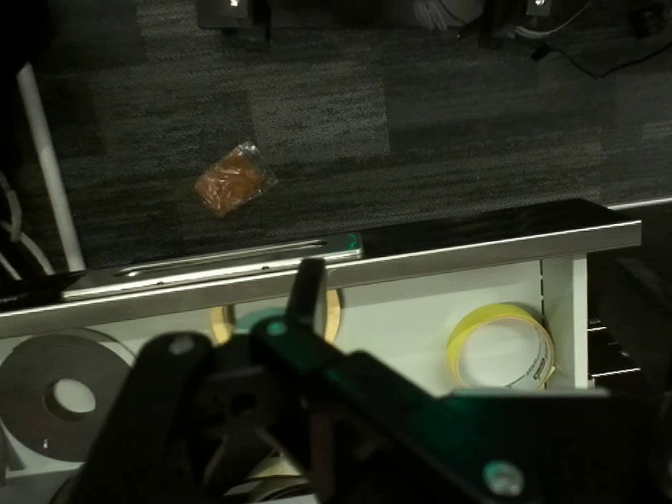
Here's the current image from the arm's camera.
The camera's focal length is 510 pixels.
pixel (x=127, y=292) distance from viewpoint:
14.6 in.
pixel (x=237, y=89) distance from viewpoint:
49.1 in.
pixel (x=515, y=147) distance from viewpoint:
48.8 in.
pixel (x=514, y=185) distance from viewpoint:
49.6 in.
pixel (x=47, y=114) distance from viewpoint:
50.2 in.
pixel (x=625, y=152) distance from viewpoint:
48.2 in.
